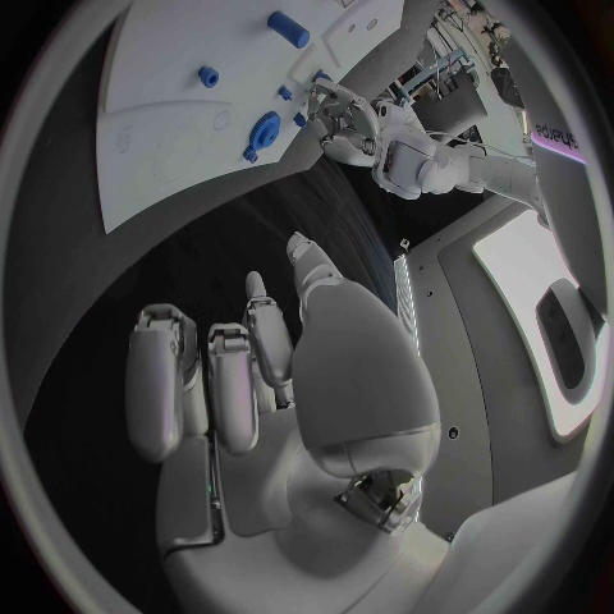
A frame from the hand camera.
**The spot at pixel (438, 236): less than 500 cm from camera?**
Yes.

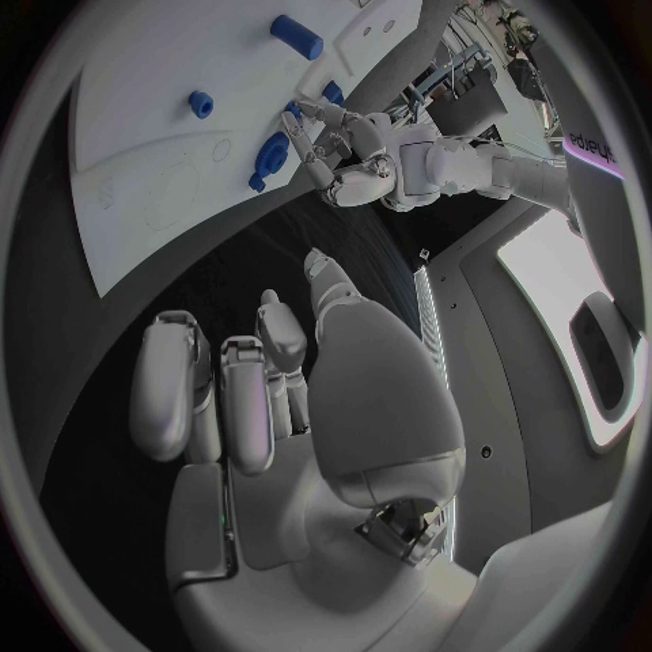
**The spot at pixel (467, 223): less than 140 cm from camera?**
No.

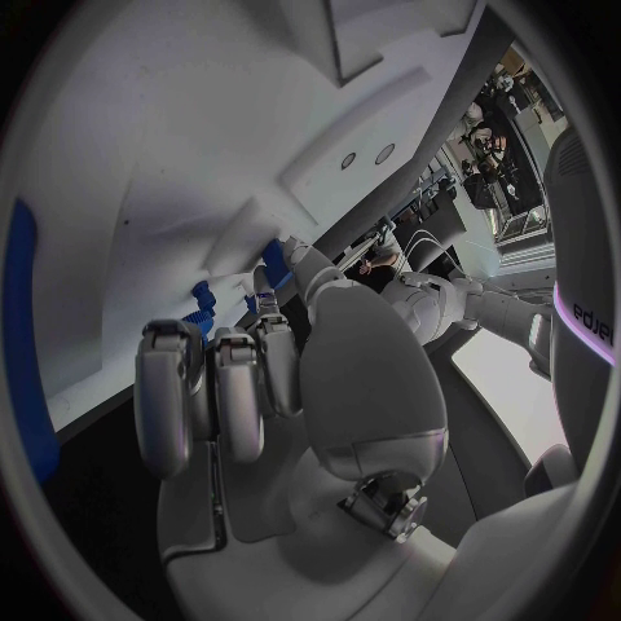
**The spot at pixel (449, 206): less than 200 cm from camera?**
Yes.

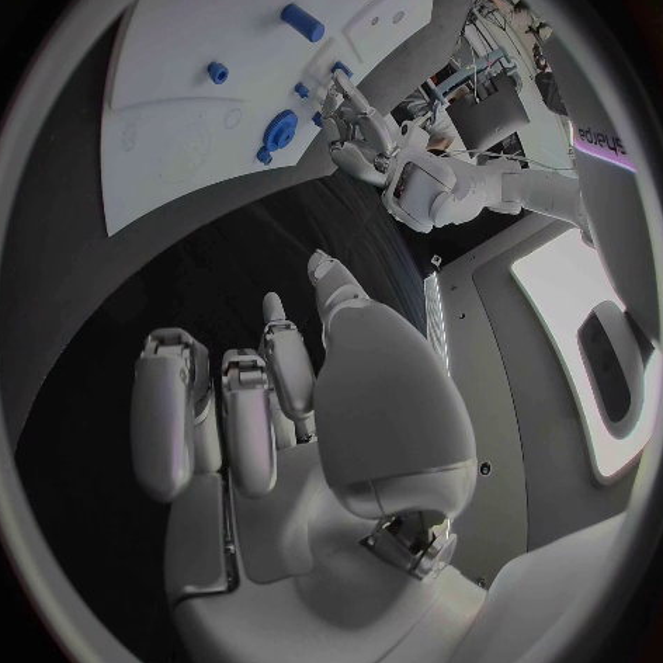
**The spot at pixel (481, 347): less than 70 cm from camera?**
No.

